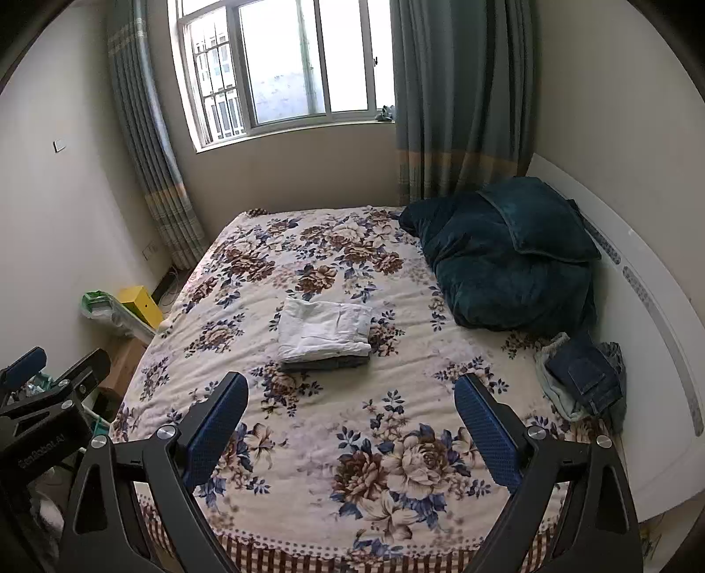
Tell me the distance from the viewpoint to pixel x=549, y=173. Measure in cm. about 101.4 cm
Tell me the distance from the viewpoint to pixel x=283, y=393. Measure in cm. about 73.4 cm
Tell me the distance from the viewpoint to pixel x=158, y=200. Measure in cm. about 151.6 cm
